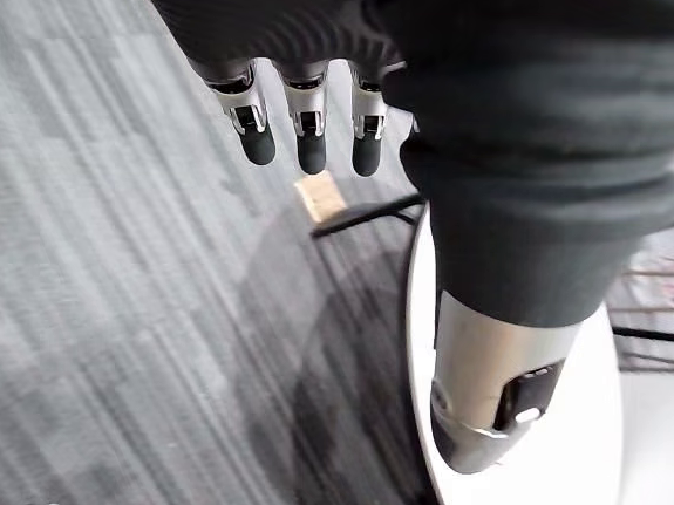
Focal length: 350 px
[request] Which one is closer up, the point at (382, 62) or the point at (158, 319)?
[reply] The point at (382, 62)
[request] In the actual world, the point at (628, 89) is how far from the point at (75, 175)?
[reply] 69.6 cm
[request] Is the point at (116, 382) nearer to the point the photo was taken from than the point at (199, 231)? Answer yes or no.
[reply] Yes
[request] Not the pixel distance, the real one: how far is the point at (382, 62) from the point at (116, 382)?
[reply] 61.3 cm
